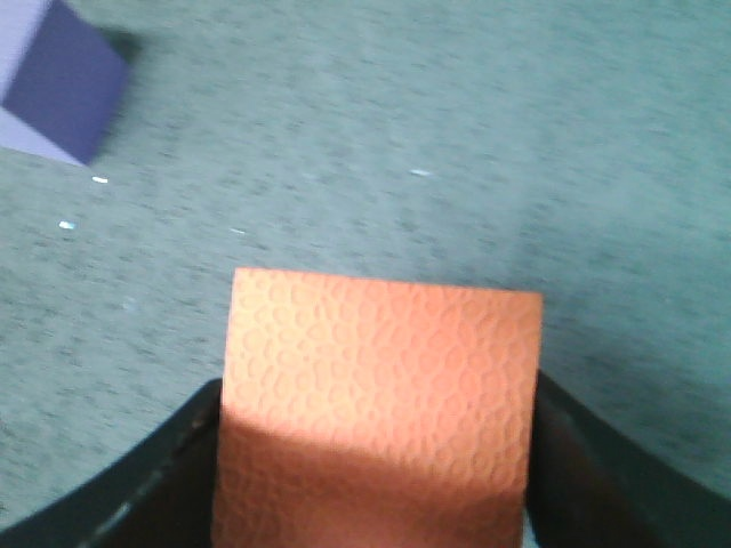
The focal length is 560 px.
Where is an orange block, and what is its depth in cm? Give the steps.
Pixel: (377, 408)
Endpoints: (222, 406), (529, 433)
Span in pixels = √((529 − 222)² + (433 − 406)²) = 308 px
Real span ≈ 5.1 cm
Depth = focal length × real span ÷ span in pixels = 560 × 5.1 ÷ 308 = 9.3 cm
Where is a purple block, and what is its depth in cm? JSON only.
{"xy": [62, 74], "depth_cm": 25.7}
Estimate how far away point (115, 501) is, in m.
0.070
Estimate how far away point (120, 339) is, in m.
0.256
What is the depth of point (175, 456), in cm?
8.1
